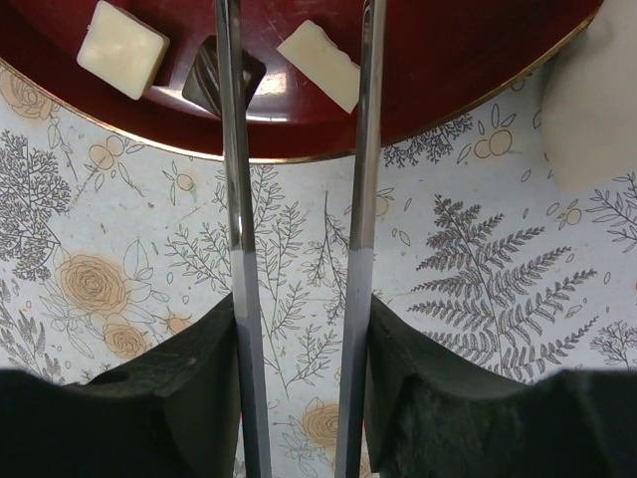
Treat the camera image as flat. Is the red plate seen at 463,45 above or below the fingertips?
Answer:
above
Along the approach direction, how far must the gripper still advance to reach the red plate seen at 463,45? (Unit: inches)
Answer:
3.2
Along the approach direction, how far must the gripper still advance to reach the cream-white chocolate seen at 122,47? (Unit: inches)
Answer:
3.2
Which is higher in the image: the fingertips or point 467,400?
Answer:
the fingertips
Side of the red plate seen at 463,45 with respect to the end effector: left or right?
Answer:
right
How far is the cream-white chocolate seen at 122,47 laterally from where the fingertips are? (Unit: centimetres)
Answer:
left 6.9
